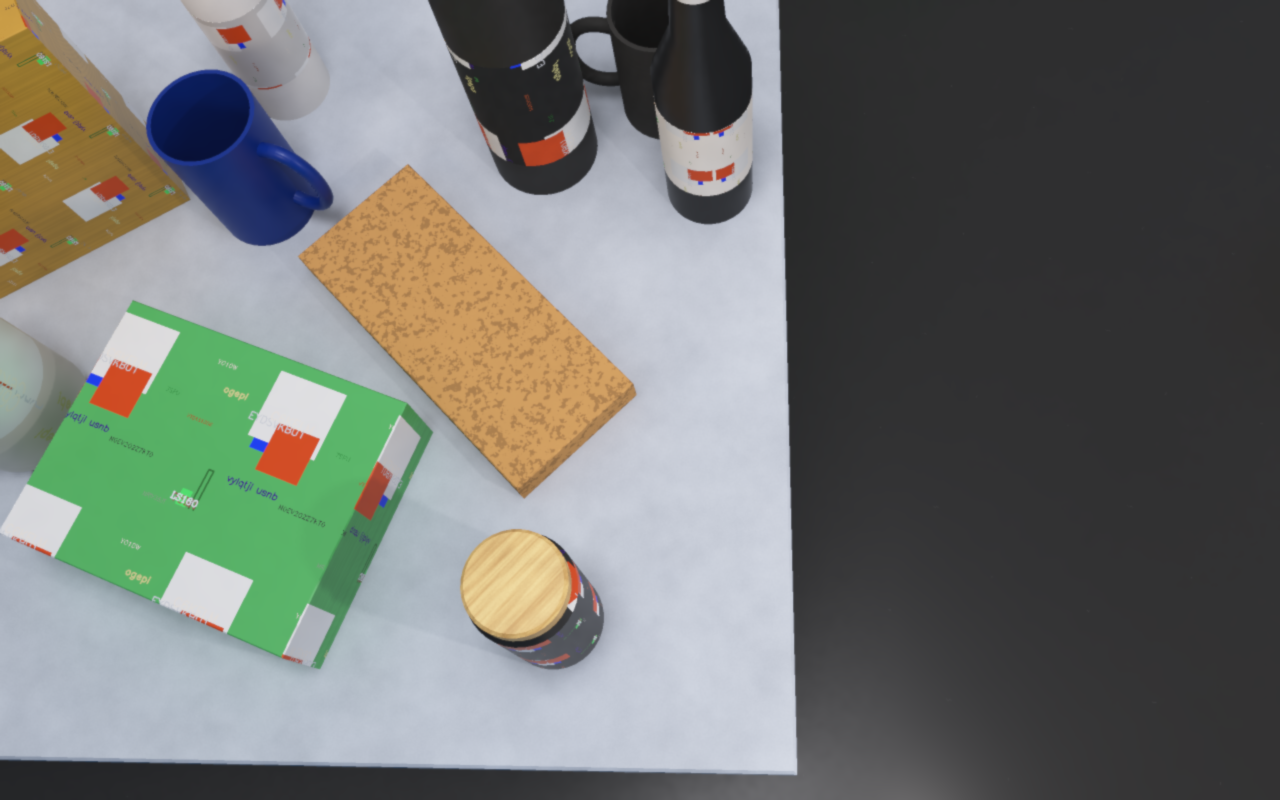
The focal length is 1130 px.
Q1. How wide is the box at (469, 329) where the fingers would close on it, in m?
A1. I'd put it at 0.101 m.

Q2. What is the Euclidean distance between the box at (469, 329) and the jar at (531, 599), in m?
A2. 0.236 m or so.

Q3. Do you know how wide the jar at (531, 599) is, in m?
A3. Maybe 0.057 m.

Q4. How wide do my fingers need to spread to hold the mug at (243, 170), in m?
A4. I'd put it at 0.069 m.

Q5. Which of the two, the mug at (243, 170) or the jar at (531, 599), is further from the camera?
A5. It would be the mug.

